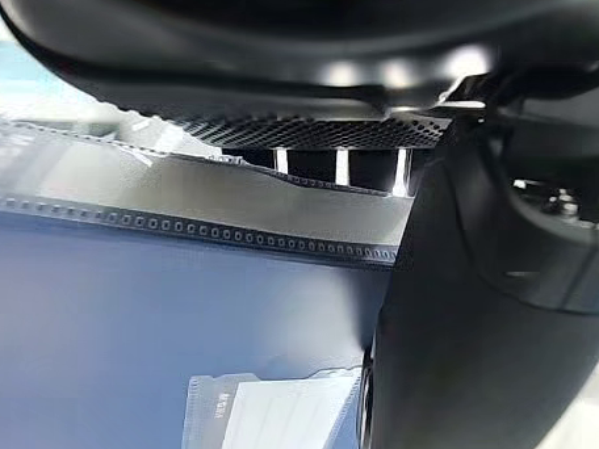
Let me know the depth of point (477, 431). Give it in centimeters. About 8 cm
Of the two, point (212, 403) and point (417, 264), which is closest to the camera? Point (417, 264)
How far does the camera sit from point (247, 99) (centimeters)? About 6 cm
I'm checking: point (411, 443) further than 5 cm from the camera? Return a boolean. True
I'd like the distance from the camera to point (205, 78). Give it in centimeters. About 6 cm
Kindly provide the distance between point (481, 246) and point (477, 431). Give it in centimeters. About 5 cm
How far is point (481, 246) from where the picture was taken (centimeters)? About 6 cm
